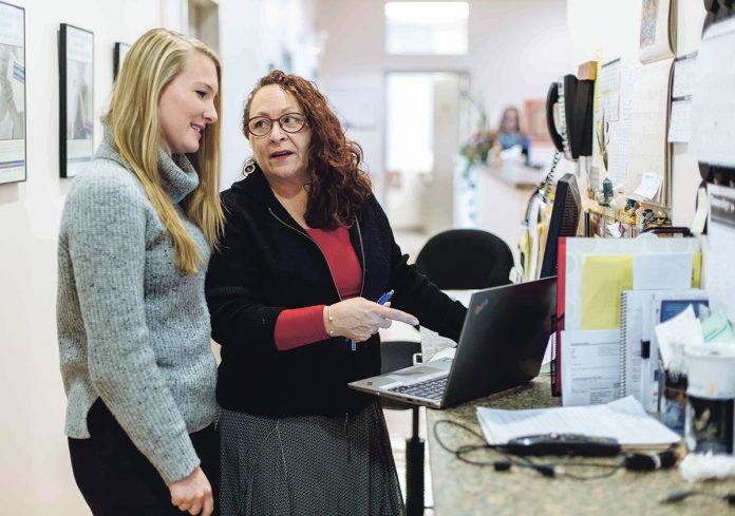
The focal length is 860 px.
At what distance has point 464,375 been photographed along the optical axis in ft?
5.17

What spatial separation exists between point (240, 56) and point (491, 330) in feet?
13.5

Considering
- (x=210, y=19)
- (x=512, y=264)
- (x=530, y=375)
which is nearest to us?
(x=530, y=375)

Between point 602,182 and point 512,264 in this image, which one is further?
point 512,264

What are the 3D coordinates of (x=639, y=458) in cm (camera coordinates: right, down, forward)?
(41, 30, 129)

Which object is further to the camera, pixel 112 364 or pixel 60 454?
pixel 60 454

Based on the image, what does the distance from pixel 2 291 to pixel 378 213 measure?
1.03 metres

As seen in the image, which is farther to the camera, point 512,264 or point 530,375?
point 512,264

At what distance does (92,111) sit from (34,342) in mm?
833

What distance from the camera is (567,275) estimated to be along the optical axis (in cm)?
159

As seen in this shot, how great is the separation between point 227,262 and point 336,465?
487mm

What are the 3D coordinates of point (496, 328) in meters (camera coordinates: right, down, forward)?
(0.24, 0.13, 1.60)

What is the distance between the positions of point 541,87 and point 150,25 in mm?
8907

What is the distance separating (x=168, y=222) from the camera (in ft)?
4.84

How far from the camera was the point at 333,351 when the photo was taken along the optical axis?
5.95 ft

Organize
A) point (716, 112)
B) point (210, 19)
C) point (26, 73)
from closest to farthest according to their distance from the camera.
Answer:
point (716, 112) < point (26, 73) < point (210, 19)

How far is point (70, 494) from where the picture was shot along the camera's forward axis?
8.86 ft

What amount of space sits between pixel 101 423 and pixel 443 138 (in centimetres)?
1037

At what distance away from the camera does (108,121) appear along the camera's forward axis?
4.92 ft

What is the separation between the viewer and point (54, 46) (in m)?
2.56

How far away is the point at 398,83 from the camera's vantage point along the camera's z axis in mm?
12109

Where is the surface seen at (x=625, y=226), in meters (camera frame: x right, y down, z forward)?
(0.64, -0.08, 2.12)

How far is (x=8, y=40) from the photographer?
2229 mm
